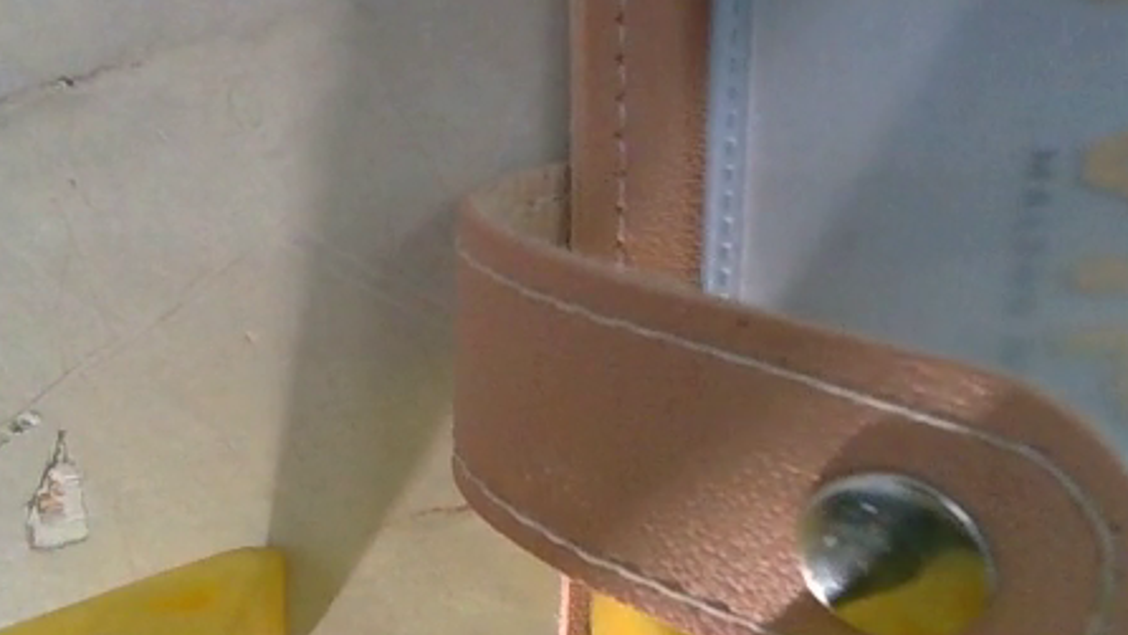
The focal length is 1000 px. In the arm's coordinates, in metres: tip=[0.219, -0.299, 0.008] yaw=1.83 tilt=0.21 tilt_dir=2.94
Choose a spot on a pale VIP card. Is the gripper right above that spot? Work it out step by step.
Pale VIP card: pixel (1000, 61)
Going straight down, the gripper lands at: (446, 591)
Gap right in the picture ≈ 0.039 m
Gap up in the picture ≈ 0.050 m
Picture right, in the arm's axes = (cos(yaw), sin(yaw)) = (cos(1.83), sin(1.83)) = (-0.256, 0.967)
Picture up, in the arm's axes = (-sin(yaw), cos(yaw)) = (-0.967, -0.256)
Move = gap right × picture right + gap up × picture up = 0.039 × (-0.256, 0.967) + 0.050 × (-0.967, -0.256) = (-0.058, 0.025) m
Target = tip + move = (0.219, -0.299) + (-0.058, 0.025) = (0.161, -0.274) m
Distance to move = √((-0.058)² + 0.025²) = 0.063 m
Lined up (within 0.02 m)? 0.063 ≥ 0.02, so no
